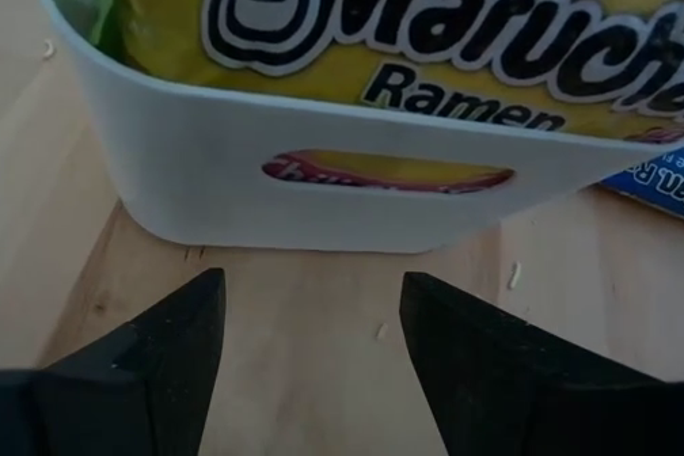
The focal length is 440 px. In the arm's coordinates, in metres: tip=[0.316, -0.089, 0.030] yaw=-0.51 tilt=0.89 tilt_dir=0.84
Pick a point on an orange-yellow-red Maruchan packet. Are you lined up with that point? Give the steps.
Orange-yellow-red Maruchan packet: at (544, 49)
Going straight down, the gripper lands at: (281, 330)
Error right in the image ≈ 0.013 m
Error up in the image ≈ 0.015 m
Image right, in the arm's axes = (cos(yaw), sin(yaw)) = (cos(-0.51), sin(-0.51)) = (0.873, -0.488)
Image up, in the arm's axes = (-sin(yaw), cos(yaw)) = (0.488, 0.873)
Move = error right × image right + error up × image up = 0.013 × (0.873, -0.488) + 0.015 × (0.488, 0.873) = (0.019, 0.007) m
Target = tip + move = (0.316, -0.089) + (0.019, 0.007) = (0.335, -0.082) m
Distance to move = √(0.019² + 0.007²) = 0.02025 m
Lined up (within 0.02 m)? 0.02025 ≥ 0.02, so no
